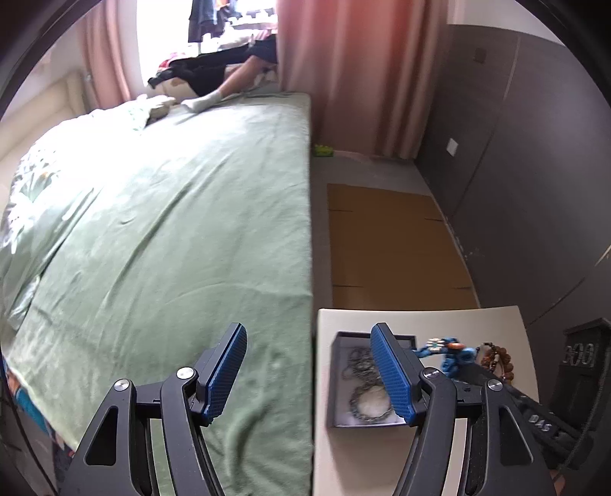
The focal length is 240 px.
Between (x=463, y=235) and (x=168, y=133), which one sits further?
(x=463, y=235)

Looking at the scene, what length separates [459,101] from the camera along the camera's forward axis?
0.851 meters

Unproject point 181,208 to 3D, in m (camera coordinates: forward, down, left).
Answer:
(0.478, -0.132, 0.292)

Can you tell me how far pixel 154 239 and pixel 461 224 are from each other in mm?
1286

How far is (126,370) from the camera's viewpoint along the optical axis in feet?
0.847

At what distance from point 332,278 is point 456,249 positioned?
699 millimetres

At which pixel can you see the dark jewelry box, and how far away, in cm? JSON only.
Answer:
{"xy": [342, 382], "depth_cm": 28.1}

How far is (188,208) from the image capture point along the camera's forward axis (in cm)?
47.8

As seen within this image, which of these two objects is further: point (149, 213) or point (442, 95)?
point (442, 95)

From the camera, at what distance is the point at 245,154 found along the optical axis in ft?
2.093

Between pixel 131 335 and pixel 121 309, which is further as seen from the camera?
pixel 121 309

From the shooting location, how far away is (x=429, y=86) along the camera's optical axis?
1.012 m

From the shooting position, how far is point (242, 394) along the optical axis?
26.6cm

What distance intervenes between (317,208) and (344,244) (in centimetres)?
25.9

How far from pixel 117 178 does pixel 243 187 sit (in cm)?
54.0

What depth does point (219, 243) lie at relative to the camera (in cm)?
41.8

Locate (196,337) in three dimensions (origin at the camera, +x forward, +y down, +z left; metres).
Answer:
(0.306, 0.106, 0.162)

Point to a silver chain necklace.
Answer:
[366,378]

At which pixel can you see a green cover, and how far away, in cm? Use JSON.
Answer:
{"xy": [172, 229], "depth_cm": 43.7}

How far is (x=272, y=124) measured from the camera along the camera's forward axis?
80.2cm
